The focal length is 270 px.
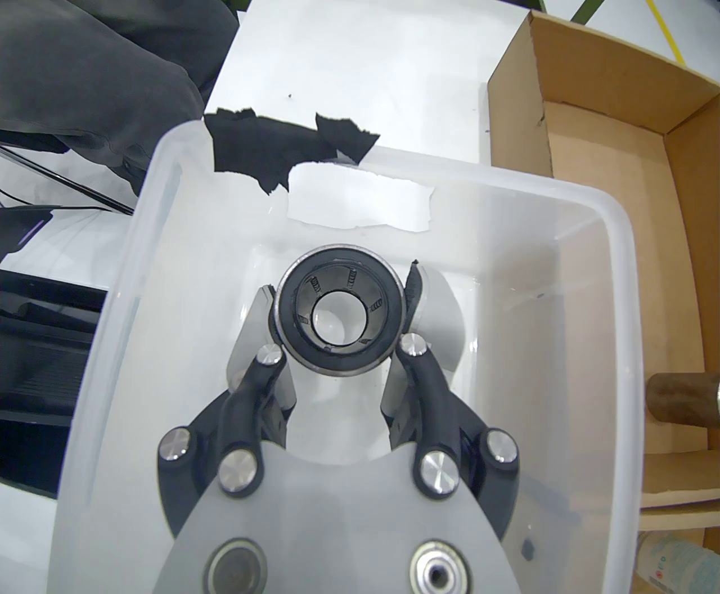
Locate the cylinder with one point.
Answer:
(679,402)

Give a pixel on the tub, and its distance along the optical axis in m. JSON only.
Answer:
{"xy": [620, 235], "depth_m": 0.105}

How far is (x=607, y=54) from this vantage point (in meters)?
0.19

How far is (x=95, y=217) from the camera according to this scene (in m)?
0.44

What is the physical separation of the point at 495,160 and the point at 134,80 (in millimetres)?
423

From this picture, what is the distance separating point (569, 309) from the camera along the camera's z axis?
122 mm

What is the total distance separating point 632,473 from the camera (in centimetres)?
8.6

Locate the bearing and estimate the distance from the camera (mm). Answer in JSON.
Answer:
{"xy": [298, 337], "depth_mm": 105}

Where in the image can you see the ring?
(343, 316)

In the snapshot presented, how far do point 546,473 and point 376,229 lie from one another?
0.485ft

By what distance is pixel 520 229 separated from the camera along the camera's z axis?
13.6 cm

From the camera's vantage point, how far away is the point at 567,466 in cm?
10.6

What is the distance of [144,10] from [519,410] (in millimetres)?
652

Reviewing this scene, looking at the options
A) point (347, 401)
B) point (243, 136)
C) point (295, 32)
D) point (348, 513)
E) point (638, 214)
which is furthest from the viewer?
point (295, 32)

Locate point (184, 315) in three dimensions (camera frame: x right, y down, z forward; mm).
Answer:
(-89, 16, 141)

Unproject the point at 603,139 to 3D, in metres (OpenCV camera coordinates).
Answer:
(0.241, -0.141, 0.237)

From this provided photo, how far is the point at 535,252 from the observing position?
146 mm

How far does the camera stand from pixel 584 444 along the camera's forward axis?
3.99 inches

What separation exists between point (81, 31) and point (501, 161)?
464mm

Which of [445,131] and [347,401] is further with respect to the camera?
[445,131]

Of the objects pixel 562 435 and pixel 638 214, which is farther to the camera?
pixel 638 214
